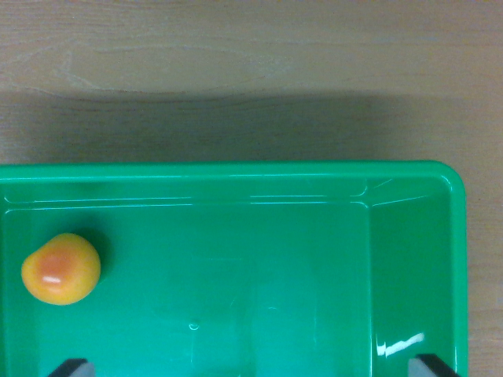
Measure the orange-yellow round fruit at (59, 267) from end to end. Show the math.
Real span ≈ 5.5 cm
Opposite edges: (43, 245), (82, 298)
Span in the image = √((82 - 43)² + (298 - 245)²) = 66 px
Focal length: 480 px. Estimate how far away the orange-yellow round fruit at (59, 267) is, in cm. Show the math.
Depth = focal length × real span / span in the image = 480 × 5.5 / 66 = 40.0 cm
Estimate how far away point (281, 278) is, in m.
0.457
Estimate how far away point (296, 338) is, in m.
0.458
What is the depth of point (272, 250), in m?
0.457
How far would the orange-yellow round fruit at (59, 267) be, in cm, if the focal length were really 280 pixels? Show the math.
Depth = focal length × real span / span in the image = 280 × 5.5 / 66 = 23.3 cm
